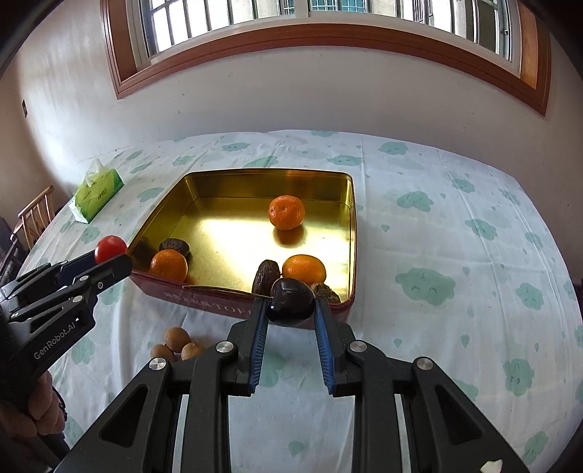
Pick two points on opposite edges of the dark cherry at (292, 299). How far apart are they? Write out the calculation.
True size: about 2.5 cm
Endpoints: (286, 326), (297, 280)
Size in pixels = sqrt((297 - 286)^2 + (326 - 280)^2) = 47 px
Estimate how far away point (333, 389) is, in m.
0.063
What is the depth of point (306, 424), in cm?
13.3
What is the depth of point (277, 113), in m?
0.563
